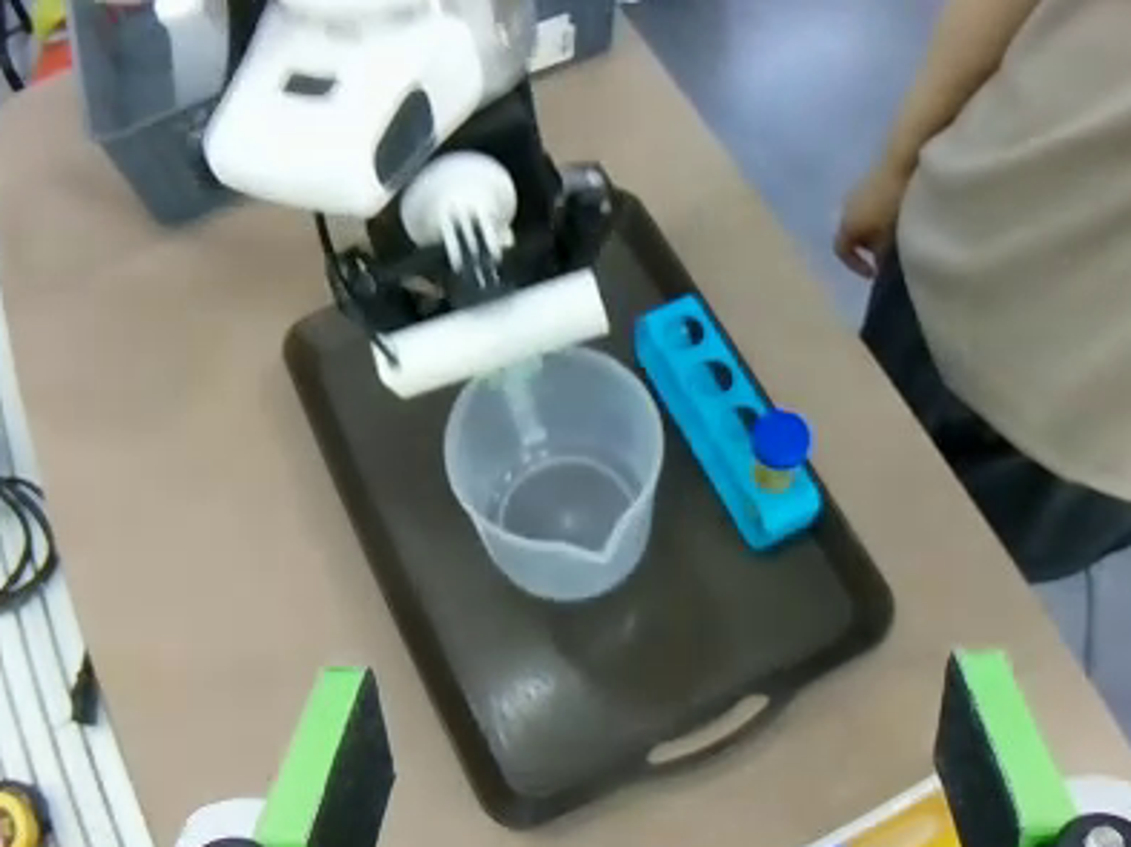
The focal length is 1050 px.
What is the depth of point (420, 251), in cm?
34.5
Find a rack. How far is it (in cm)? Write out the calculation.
Location: (721, 412)
Endpoints: (660, 309), (792, 531)
Size in pixels = sqrt((792 - 660)^2 + (531 - 309)^2) = 258 px
Real size ≈ 17.2 cm
Distance = focal length * real size / size in pixels = 1050 * 17.2 / 258 = 70.0 cm
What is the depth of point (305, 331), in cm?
72.7
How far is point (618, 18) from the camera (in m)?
0.893
